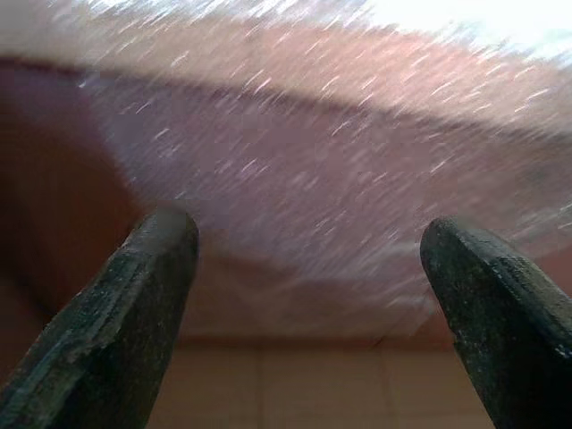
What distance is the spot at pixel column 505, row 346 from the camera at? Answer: From where the picture was taken, the spot at pixel column 505, row 346 is about 6.7 cm away.
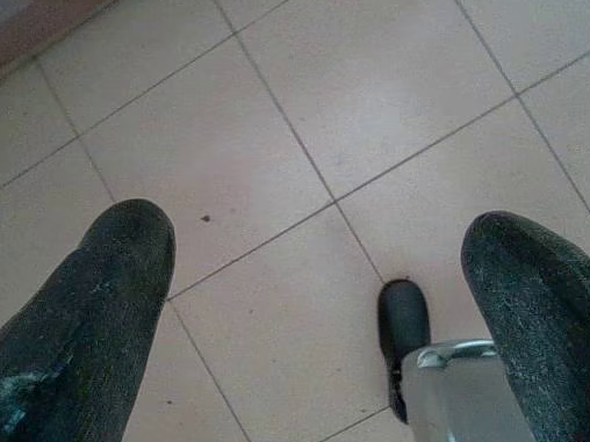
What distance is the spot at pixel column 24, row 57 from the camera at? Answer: From where the picture was taken, the spot at pixel column 24, row 57 is about 71.7 cm away.
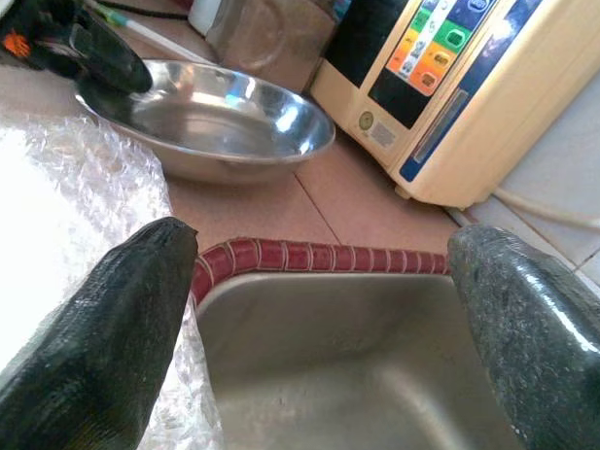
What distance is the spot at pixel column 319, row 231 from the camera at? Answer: From where the picture was taken, the spot at pixel column 319, row 231 is about 27.9 cm away.
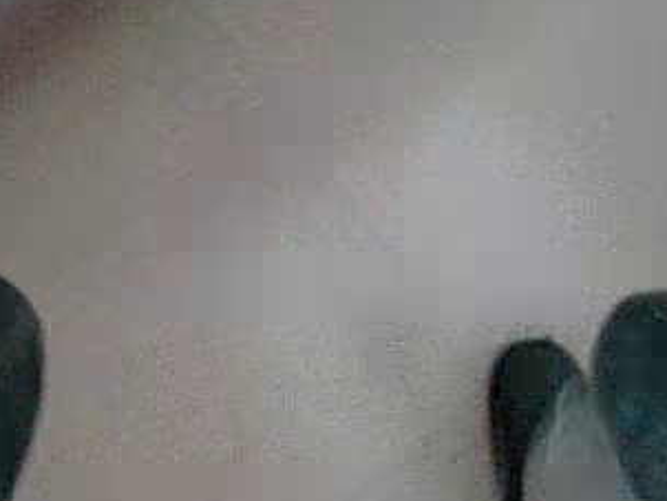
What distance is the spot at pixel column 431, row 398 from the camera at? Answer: From where the picture was taken, the spot at pixel column 431, row 398 is about 65.1 cm away.
